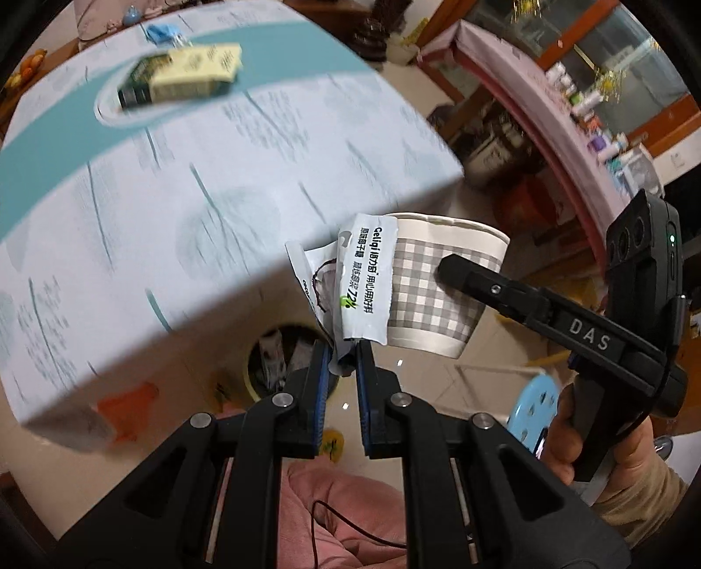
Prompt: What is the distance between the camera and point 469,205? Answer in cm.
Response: 137.4

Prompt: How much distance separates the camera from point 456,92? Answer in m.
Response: 1.680

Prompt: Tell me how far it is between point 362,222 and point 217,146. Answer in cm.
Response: 19.3

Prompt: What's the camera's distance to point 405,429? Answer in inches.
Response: 2.6

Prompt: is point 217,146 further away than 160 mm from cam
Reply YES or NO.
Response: YES

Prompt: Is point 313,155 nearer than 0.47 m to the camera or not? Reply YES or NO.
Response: YES

